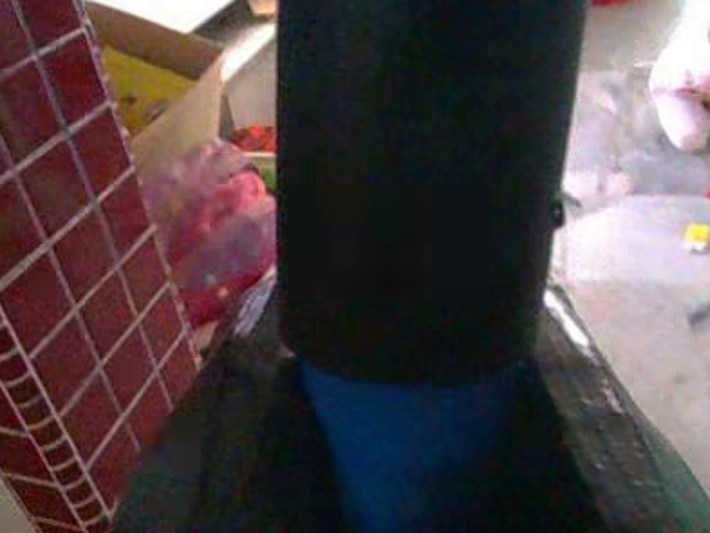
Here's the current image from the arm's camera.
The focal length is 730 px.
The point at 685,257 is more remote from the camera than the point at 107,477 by 86 cm.
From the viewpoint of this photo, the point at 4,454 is 46 cm away.
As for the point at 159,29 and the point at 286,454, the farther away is the point at 159,29.
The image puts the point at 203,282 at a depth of 78 cm.
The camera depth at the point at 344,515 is 7 cm.
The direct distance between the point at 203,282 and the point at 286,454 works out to 74 cm.
